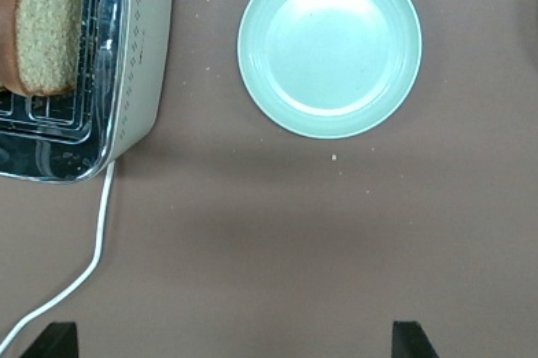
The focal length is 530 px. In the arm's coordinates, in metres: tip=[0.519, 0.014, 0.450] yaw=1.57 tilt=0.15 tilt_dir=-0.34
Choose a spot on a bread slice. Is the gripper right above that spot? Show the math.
Bread slice: pixel (39, 2)
Going straight down, the gripper lands at: (280, 98)
Offset right in the picture: about -0.172 m
Offset up in the picture: about 0.106 m
Picture right, in the arm's axes = (cos(yaw), sin(yaw)) = (cos(1.57), sin(1.57)) = (0.001, 1.000)
Picture up, in the arm's axes = (-sin(yaw), cos(yaw)) = (-1.000, 0.001)
Move = offset right * picture right + offset up * picture up = -0.172 * (0.001, 1.000) + 0.106 * (-1.000, 0.001) = (-0.106, -0.172) m
Target = tip + move = (0.519, 0.014) + (-0.106, -0.172) = (0.413, -0.158) m
Length of the move = sqrt((-0.106)^2 + (-0.172)^2) = 0.202 m
Lined up (within 0.02 m)? 0.202 >= 0.02, so no
